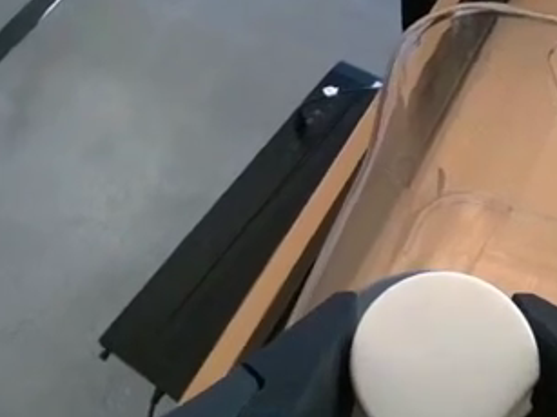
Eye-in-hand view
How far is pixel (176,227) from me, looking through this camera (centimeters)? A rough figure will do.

approx. 128 cm

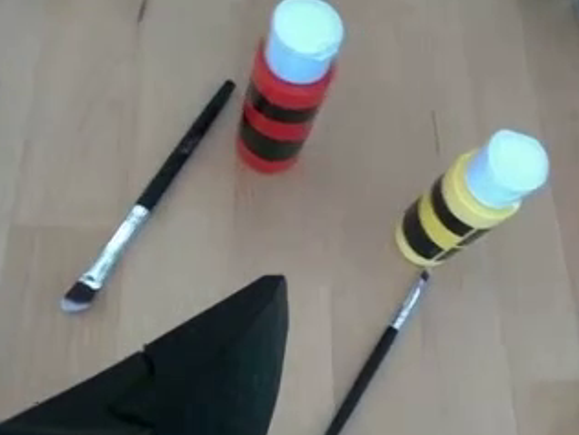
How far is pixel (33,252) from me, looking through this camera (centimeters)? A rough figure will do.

approx. 28 cm

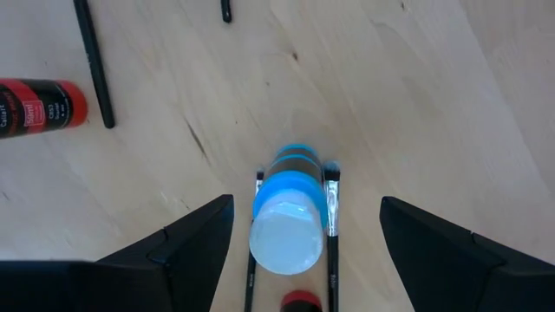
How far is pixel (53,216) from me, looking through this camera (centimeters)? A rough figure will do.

approx. 23 cm

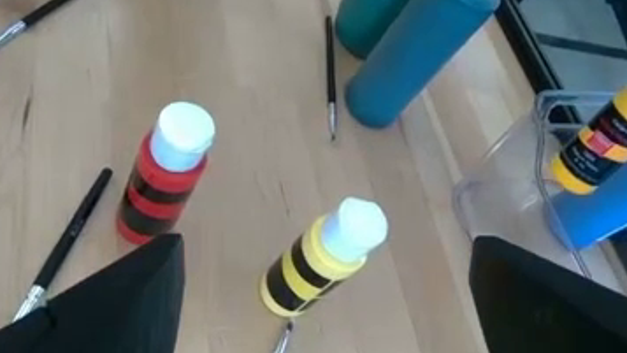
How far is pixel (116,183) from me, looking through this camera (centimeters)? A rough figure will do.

approx. 34 cm

